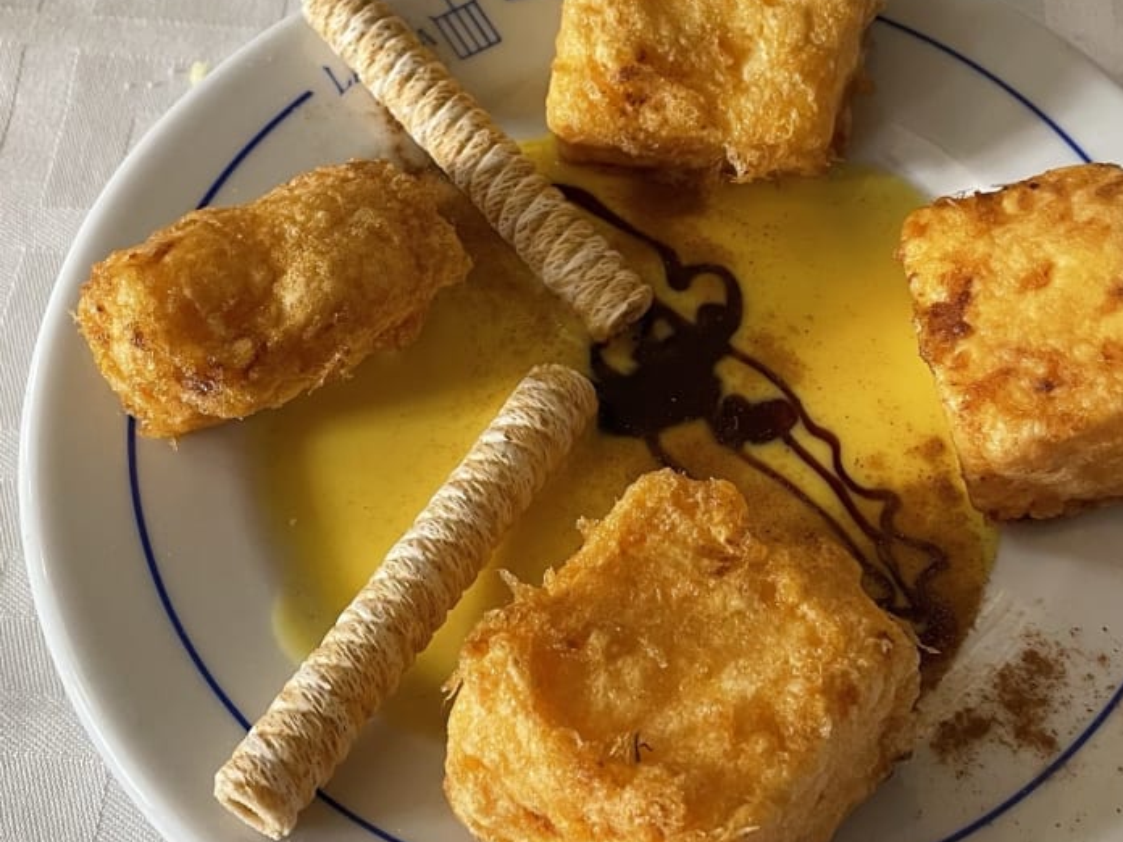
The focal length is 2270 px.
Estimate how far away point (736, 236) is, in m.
0.490
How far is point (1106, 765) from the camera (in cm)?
41.6
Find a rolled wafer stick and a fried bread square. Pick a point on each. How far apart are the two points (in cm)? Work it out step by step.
Rolled wafer stick: at (404, 602), depth ≈ 42.0 cm
Fried bread square: at (680, 721), depth ≈ 39.8 cm
Offset in the image plane ≈ 5.4 cm
Depth offset = 42.0 − 39.8 = 2.2 cm
Distance = √(offset in the image plane² + depth offset²) = √(5.4² + 2.2²) = 5.8 cm
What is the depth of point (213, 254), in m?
0.448
